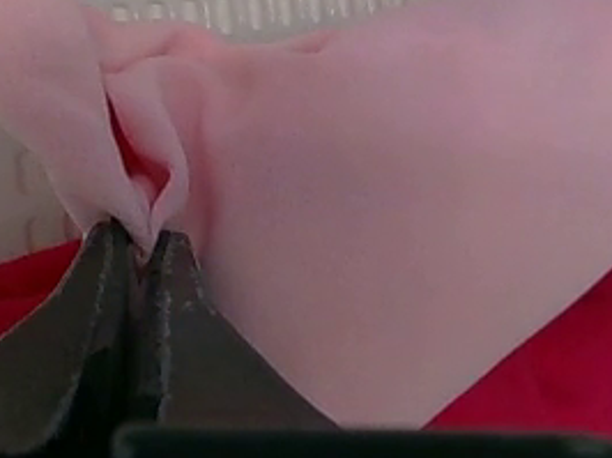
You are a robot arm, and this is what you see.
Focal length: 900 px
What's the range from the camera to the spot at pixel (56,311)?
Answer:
It's roughly 103 millimeters from the lens.
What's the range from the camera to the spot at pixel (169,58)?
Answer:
It's roughly 163 millimeters from the lens.
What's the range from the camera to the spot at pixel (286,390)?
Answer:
It's roughly 86 millimeters from the lens.
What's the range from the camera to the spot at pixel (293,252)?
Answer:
It's roughly 174 millimeters from the lens.
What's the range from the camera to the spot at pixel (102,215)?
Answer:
It's roughly 147 millimeters from the lens.
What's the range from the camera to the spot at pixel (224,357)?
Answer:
It's roughly 93 millimeters from the lens.
